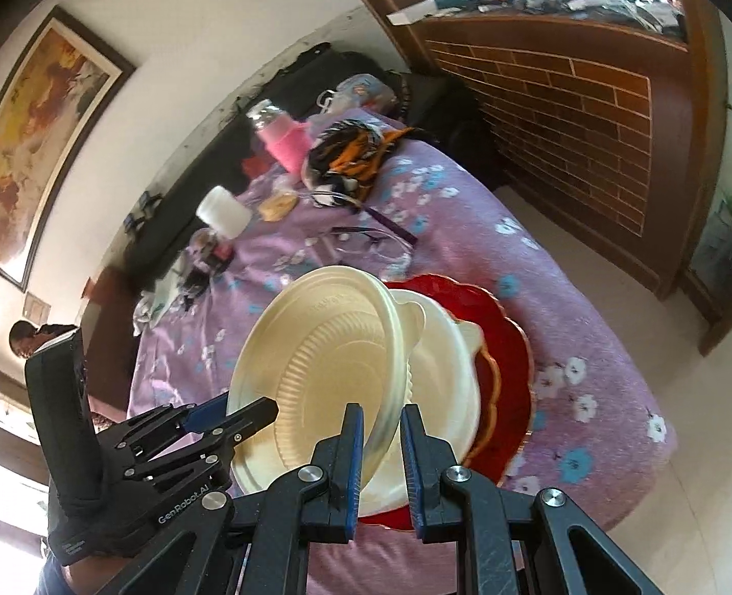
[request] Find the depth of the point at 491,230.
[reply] about 290 mm
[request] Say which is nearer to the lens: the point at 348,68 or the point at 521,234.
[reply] the point at 521,234
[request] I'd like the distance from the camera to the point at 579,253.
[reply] about 959 mm
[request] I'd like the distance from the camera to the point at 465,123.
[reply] about 1067 mm
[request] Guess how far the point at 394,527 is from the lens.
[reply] about 168 mm
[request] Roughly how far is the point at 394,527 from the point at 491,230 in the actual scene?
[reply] about 274 mm
